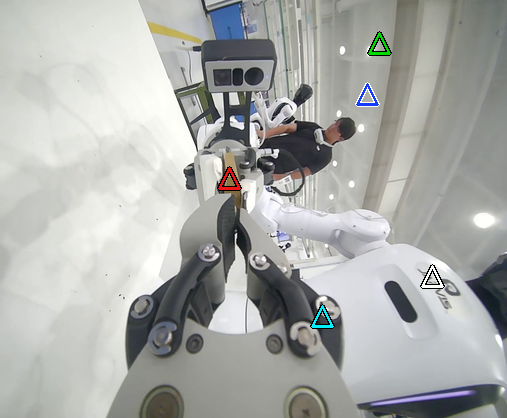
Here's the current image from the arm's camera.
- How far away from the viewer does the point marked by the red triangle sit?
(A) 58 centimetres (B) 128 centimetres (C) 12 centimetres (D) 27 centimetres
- (C) 12 centimetres
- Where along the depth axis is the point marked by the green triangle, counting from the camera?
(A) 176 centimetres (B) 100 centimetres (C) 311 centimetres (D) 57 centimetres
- (C) 311 centimetres
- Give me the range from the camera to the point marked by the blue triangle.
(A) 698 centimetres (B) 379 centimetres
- (B) 379 centimetres
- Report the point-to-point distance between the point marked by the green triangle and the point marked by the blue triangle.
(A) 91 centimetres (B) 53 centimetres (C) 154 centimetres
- (A) 91 centimetres
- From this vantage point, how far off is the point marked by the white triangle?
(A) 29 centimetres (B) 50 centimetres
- (A) 29 centimetres
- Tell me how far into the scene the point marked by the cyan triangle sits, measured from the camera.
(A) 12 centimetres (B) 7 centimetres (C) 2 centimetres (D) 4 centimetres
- (B) 7 centimetres
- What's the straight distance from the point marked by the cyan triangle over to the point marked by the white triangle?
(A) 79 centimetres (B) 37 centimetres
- (B) 37 centimetres
